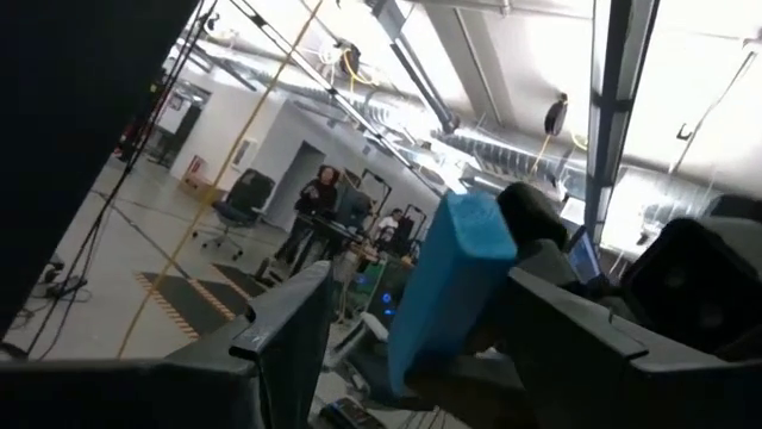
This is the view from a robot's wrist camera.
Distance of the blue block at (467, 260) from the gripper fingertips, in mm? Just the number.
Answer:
23
